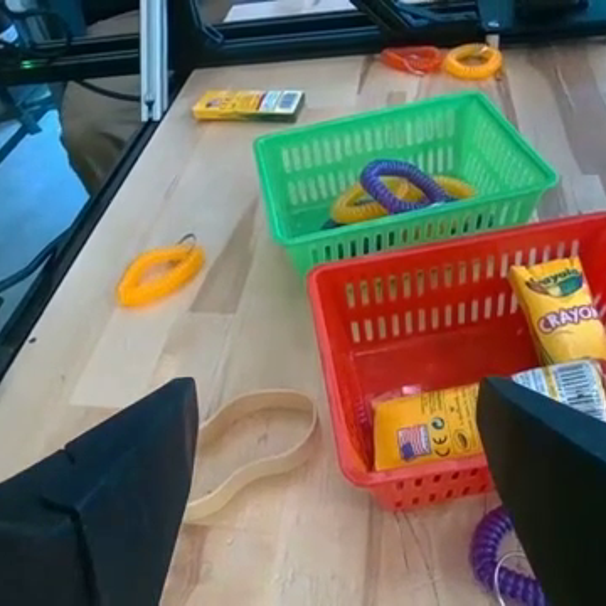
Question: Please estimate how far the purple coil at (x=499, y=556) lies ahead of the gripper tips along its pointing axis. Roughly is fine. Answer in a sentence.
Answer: Counting only the direction the gripper points, the purple coil at (x=499, y=556) is ahead of the jaw tips by 0.07 m.

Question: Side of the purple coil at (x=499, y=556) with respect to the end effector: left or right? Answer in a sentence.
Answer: From the hand's current position, the purple coil at (x=499, y=556) is to the right.

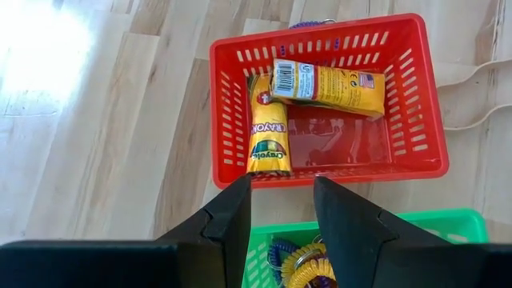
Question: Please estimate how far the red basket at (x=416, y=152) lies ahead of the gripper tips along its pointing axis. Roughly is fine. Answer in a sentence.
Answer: Counting only the direction the gripper points, the red basket at (x=416, y=152) is ahead of the jaw tips by 0.07 m.

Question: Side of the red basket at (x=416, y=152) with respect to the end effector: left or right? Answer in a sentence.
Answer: From the hand's current position, the red basket at (x=416, y=152) is to the right.

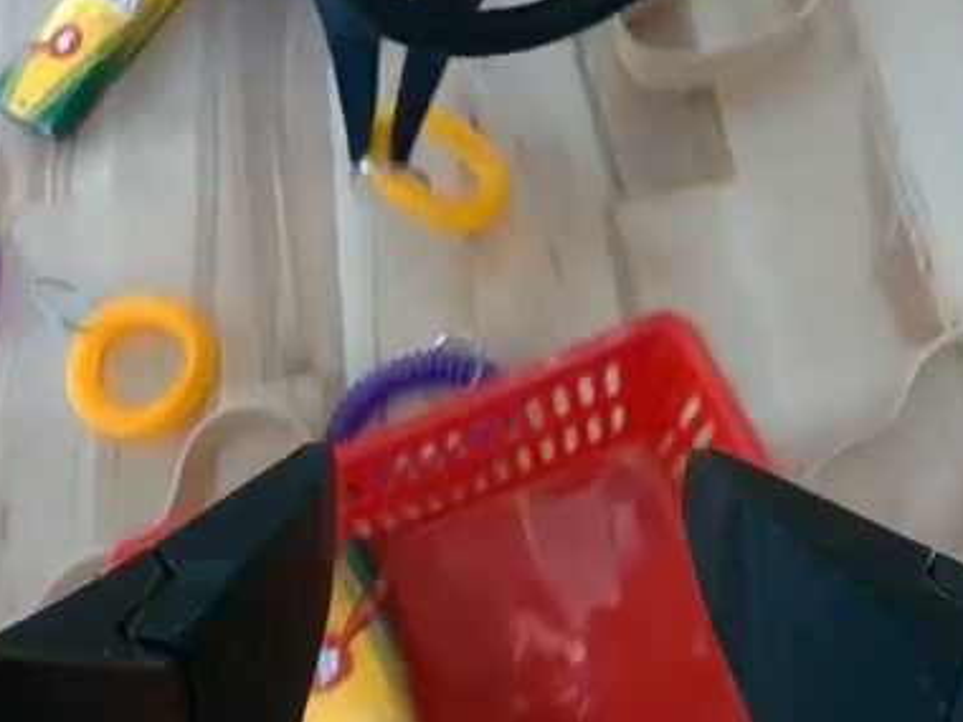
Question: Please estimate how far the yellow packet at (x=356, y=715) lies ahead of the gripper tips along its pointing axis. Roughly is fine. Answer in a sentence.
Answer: Counting only the direction the gripper points, the yellow packet at (x=356, y=715) is ahead of the jaw tips by 0.06 m.

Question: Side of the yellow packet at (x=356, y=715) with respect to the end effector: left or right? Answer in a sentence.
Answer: From the hand's current position, the yellow packet at (x=356, y=715) is to the left.

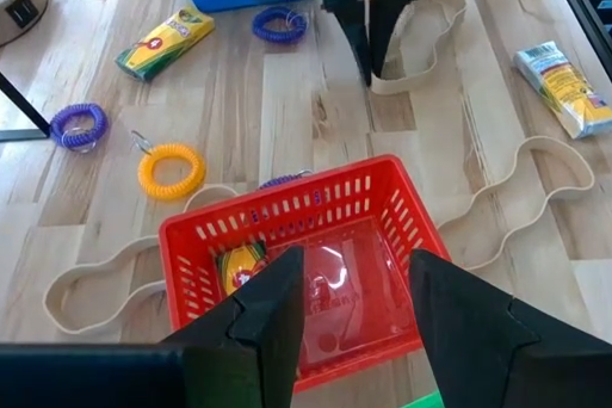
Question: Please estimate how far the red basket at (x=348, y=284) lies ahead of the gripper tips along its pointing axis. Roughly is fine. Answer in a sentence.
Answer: Counting only the direction the gripper points, the red basket is ahead of the jaw tips by 0.13 m.

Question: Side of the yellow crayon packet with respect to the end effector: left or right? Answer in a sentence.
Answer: From the hand's current position, the yellow crayon packet is to the left.

